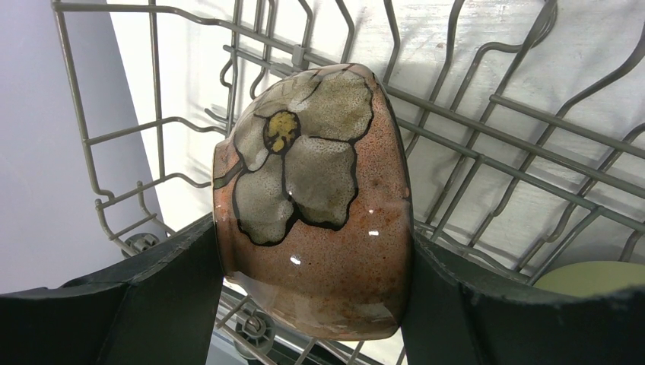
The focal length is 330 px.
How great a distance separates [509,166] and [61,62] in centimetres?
38.4

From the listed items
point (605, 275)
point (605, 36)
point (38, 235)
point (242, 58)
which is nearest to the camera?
point (605, 36)

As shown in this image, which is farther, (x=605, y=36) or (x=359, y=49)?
(x=359, y=49)

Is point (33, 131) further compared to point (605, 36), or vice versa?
point (33, 131)

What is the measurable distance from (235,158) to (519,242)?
169mm

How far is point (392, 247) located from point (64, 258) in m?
0.401

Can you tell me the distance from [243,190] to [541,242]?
170 mm

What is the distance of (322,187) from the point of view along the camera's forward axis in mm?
105

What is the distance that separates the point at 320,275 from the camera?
104 millimetres

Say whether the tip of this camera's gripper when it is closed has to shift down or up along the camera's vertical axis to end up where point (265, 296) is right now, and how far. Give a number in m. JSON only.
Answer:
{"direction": "down", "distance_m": 0.021}

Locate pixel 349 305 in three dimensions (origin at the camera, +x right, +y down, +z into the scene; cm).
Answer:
(0.9, 3.8, 10.5)

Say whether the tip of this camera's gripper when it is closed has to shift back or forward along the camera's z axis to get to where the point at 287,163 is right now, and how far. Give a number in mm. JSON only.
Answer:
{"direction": "back", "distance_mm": 41}

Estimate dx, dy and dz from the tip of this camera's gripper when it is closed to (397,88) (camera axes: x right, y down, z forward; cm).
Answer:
(5.0, -7.4, 4.2)

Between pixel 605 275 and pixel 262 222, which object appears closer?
pixel 262 222

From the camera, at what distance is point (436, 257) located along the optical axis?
9.5cm

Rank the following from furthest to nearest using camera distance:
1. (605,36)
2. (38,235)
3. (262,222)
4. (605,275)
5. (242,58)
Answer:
(38,235), (242,58), (605,275), (605,36), (262,222)

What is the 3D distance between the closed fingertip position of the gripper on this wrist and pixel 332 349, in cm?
23.0

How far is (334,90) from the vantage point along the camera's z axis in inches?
4.48

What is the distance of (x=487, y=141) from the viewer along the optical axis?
0.178 meters

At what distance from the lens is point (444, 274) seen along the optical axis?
0.083 metres

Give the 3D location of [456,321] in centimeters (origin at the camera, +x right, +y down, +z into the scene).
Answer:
(3.0, 3.0, 7.3)

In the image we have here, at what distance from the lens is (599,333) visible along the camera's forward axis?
0.131ft

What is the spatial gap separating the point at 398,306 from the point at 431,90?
4.88 inches

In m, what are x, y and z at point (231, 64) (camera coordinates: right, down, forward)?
(-0.066, -0.091, 0.243)

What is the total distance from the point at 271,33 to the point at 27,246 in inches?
12.70

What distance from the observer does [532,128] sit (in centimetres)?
16.4

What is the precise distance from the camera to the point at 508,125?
16.9cm
